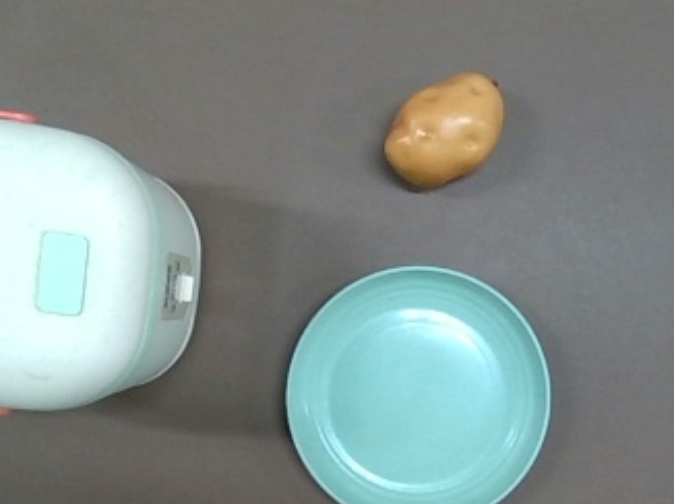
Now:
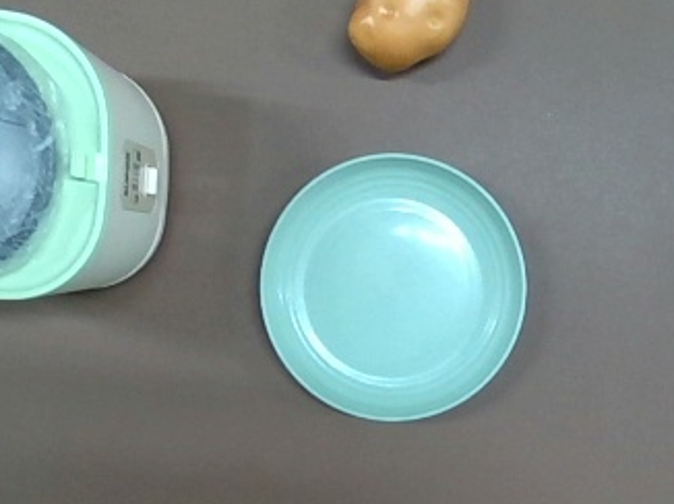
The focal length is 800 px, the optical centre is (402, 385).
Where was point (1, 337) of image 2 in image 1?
[19, 430]
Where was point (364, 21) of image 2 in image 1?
[401, 141]
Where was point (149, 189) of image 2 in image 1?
[185, 296]
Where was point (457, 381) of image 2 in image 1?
[479, 490]
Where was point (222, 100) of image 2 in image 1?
[255, 206]
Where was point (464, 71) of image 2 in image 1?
[493, 187]
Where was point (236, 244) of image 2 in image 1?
[262, 346]
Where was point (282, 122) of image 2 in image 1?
[313, 230]
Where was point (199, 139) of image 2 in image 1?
[231, 243]
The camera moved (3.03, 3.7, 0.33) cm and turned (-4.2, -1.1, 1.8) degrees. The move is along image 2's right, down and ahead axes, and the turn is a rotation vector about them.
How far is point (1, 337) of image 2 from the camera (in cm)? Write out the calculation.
Same point in image 1: (19, 430)
Lens distortion: small
Without the rotation = (19, 430) rotated by (4.2, 1.1, -1.8) degrees = (39, 383)
Disparity in y = 383 − 337 = 46 px
Pixels from centre = 383 − 385 = -2 px
Depth = (focal length × move down − pixels from centre × move ahead) / disparity = (800 × 3.7 − (-2) × 0.33) / 46 = (2960 − (-0.66)) / 46 = 2960.66 / 46 = 64.4 cm
